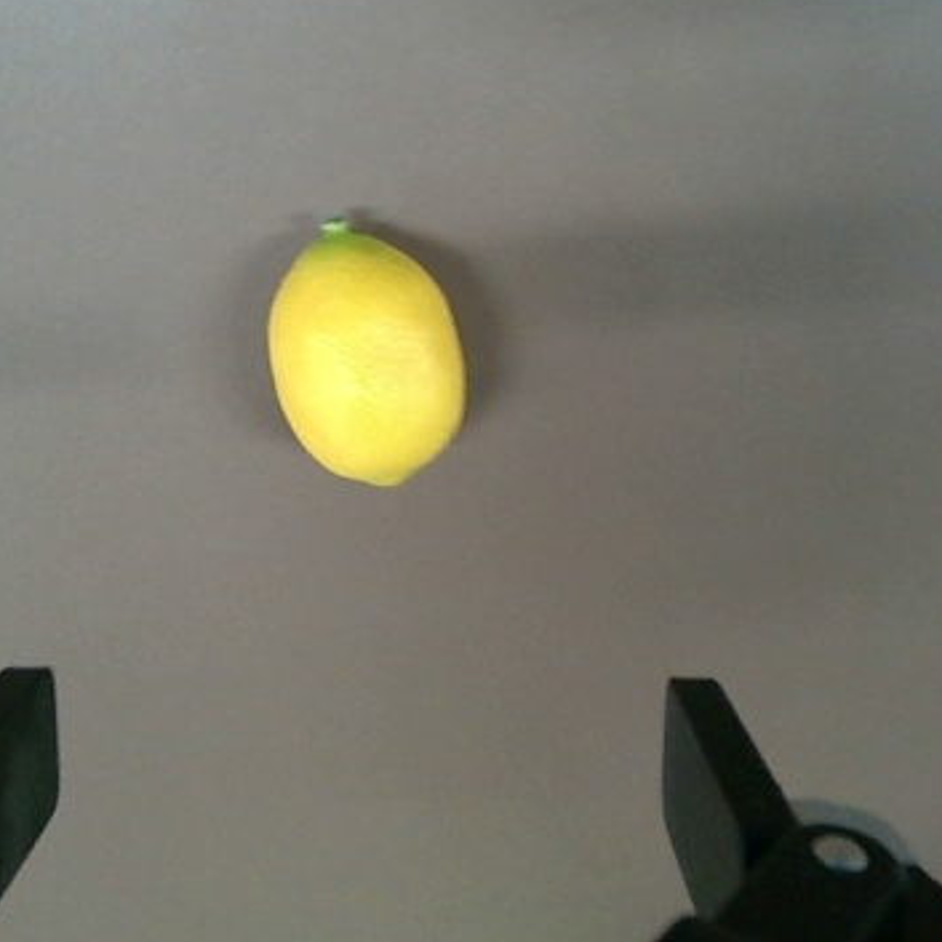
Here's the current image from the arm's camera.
In tool coordinates, the vertical delta from the gripper's pointing axis to the lemon is 0.038 m up.
The approach depth from the fingertips to the lemon is about 0.173 m.
